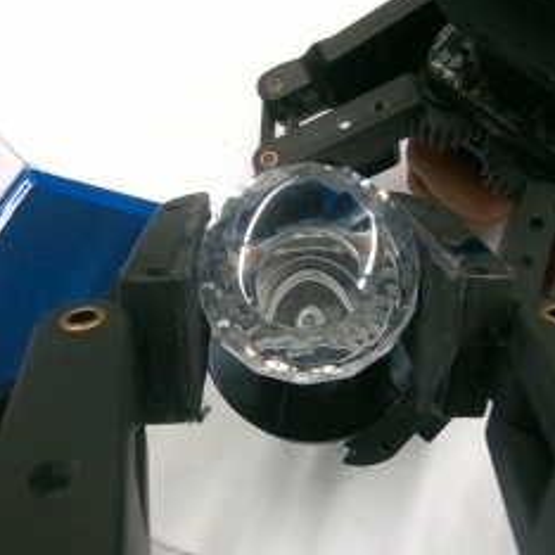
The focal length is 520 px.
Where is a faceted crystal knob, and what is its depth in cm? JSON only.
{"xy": [309, 264], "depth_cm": 9.6}
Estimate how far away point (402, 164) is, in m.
0.262
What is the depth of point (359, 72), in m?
0.145
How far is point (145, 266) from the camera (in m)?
0.083
